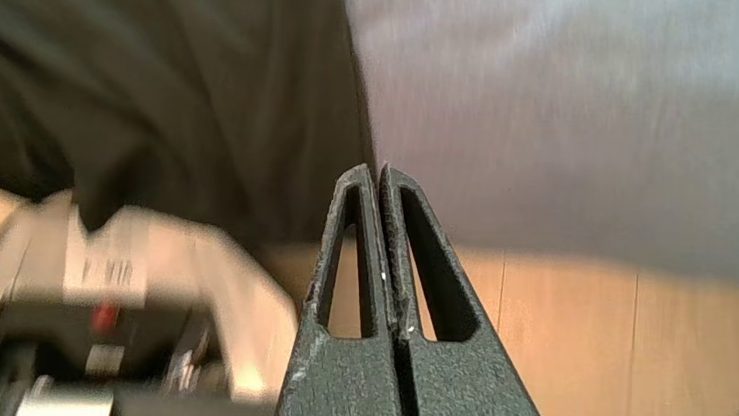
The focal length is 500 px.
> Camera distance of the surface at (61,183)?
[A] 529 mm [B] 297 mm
B
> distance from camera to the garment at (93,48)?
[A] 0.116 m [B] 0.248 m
B
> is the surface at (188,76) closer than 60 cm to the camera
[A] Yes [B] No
A
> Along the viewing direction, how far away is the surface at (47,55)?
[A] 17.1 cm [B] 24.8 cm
B
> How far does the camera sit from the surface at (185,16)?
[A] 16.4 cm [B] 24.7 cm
B
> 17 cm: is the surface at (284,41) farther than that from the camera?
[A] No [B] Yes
B
